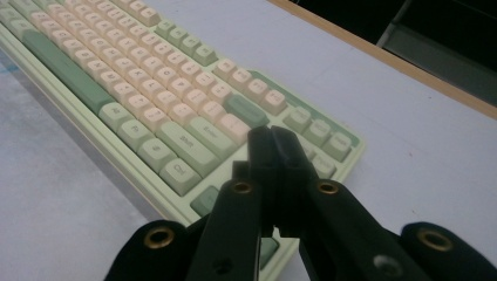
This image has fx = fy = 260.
Input: With the origin at the green space bar and x increasing to the left in the image, is the Ctrl key at (178, 173)'s x coordinate negative or positive?
Output: negative
Input: To pass between the green space bar and the Ctrl key at (178, 173) without going around either, which side of the Ctrl key at (178, 173) should the fingers skim past, right or left?
Output: left
